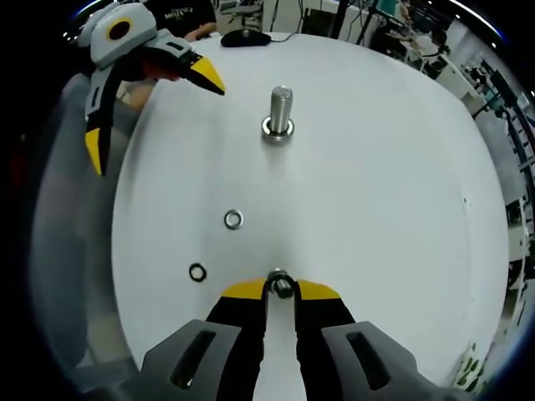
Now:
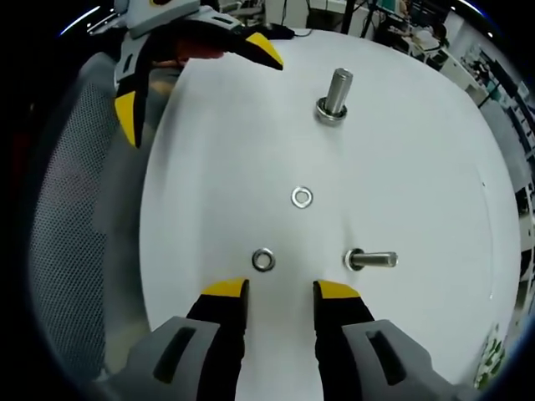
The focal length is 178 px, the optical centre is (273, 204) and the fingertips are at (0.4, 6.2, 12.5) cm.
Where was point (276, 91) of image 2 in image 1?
[230, 109]
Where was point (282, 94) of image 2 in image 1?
[235, 112]
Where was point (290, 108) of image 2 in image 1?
[239, 127]
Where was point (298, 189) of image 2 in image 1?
[232, 212]
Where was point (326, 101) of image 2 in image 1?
[270, 120]
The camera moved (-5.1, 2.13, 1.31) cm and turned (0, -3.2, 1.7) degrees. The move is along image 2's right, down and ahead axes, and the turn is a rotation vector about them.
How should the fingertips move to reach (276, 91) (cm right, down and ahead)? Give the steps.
In image 1: (230, 109)
Lens distortion: too large to triangulate
Estimated depth ≈ 19.5 cm
Right of the camera ≈ 0.4 cm
Down from the camera ≈ -14.6 cm
From the fingertips = (right, down, depth) - fingertips = (0.4, -14.6, 19.5) - (0.4, 6.2, 12.5) = (0.0, -20.8, 7.0) cm
If I closed now, would that point be between the fingertips? no
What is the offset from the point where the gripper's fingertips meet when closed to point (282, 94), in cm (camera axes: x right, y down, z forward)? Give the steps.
In image 1: (235, 112)
Lens distortion: too large to triangulate
Estimated depth ≈ 19.3 cm
Right of the camera ≈ 1.1 cm
Down from the camera ≈ -13.8 cm
From the fingertips = (right, down, depth) - fingertips = (1.1, -13.8, 19.3) - (0.4, 6.2, 12.5) = (0.7, -20.0, 6.8) cm
If I closed now, would that point be between the fingertips? no
